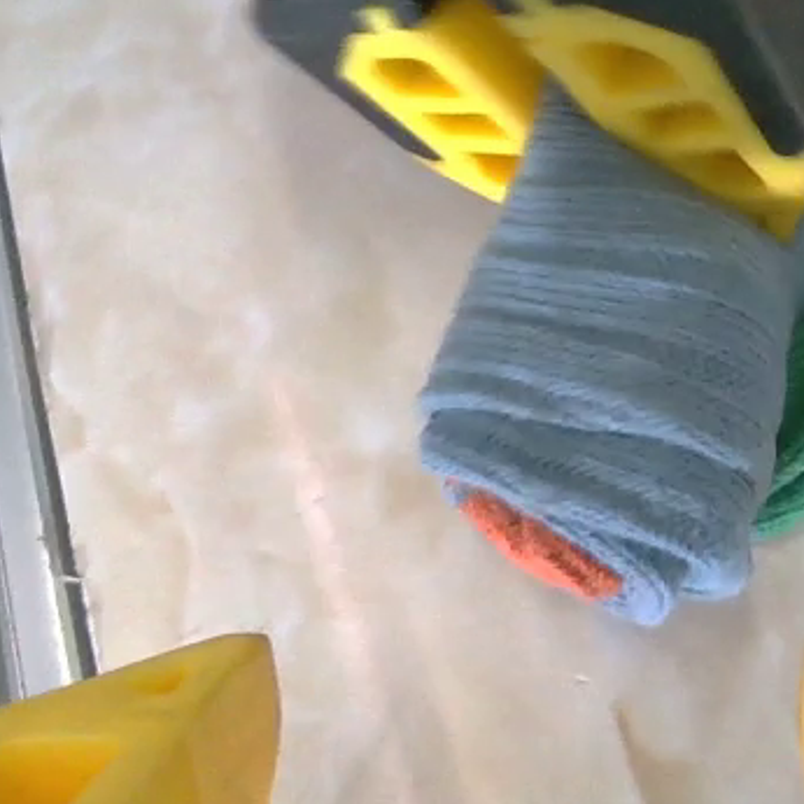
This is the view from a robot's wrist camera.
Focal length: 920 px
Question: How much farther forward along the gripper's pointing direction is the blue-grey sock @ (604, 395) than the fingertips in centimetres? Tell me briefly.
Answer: Still 2.4 cm.

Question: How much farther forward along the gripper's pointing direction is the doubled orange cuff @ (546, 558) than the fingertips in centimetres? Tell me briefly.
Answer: Still 2.9 cm.

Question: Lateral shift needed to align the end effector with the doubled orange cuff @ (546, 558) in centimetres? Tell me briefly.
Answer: From here, 0.1 cm right.

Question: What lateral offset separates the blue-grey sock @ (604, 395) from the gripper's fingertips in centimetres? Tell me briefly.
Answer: 0.8 cm right or so.

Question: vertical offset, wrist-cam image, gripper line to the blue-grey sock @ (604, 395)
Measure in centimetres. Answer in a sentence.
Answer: Go 2.0 cm up.

